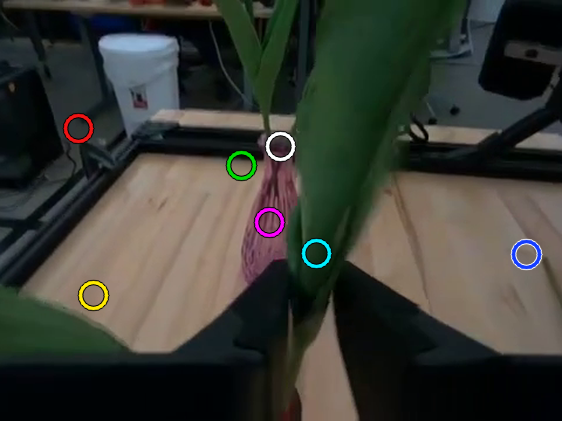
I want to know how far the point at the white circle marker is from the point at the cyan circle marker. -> Best guess: 22.1 cm.
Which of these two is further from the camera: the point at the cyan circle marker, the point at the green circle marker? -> The point at the green circle marker is the more distant one.
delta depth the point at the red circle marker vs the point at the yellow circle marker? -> Estimated 229.2 cm.
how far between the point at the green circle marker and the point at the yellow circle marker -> Somewhere around 28.5 cm.
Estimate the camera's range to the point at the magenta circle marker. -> Close to 34.1 cm.
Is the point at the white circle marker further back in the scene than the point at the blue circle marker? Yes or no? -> No
